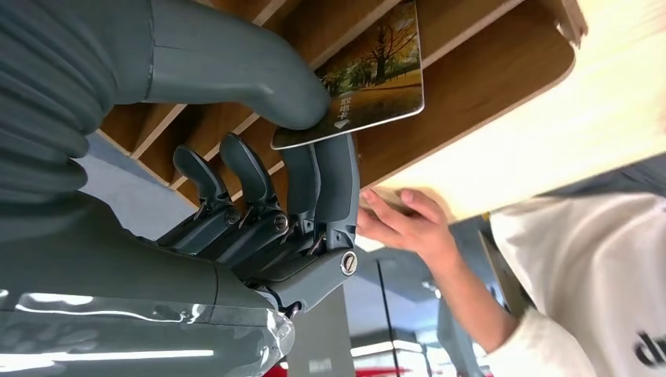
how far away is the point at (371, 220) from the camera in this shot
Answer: 552mm.
